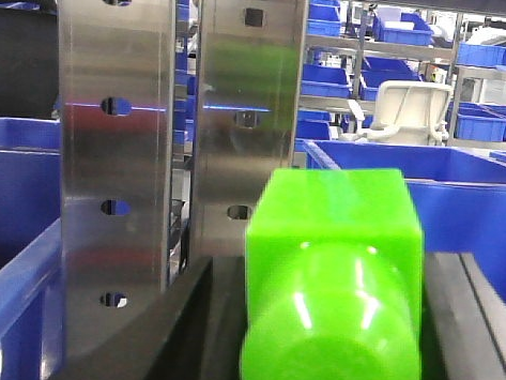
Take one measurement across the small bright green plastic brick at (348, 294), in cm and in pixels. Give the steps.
Physical span ≈ 3.0 cm
Opposite edges: (248, 294), (420, 295)
Span in the image = √((420 - 248)² + (295 - 294)²) = 172 px
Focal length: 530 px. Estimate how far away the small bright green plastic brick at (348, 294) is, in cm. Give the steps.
Depth = focal length · physical span / span in the image = 530 · 3.0 / 172 = 9.2 cm
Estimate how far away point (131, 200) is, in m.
0.247
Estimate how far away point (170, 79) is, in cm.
23.4
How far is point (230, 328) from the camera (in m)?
0.101
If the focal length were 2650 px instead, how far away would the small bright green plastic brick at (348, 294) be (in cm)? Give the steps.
Depth = focal length · physical span / span in the image = 2650 · 3.0 / 172 = 46.2 cm
